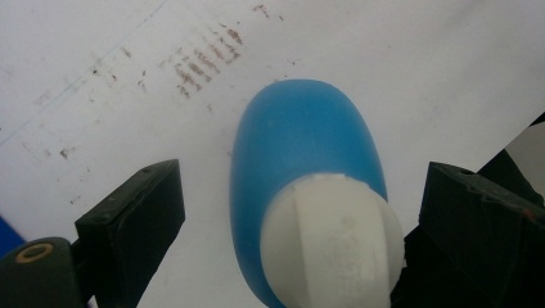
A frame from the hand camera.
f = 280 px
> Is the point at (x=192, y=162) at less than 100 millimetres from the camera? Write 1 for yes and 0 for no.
0
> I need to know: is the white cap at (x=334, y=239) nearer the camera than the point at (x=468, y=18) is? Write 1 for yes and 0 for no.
1
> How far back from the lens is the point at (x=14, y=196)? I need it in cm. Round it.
Depth: 24 centimetres.
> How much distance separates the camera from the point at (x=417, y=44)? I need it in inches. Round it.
The camera is 10 inches from the point at (x=417, y=44).
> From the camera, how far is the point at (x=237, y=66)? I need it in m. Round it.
0.25 metres.
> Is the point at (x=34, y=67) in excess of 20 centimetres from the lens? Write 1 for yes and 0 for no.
1
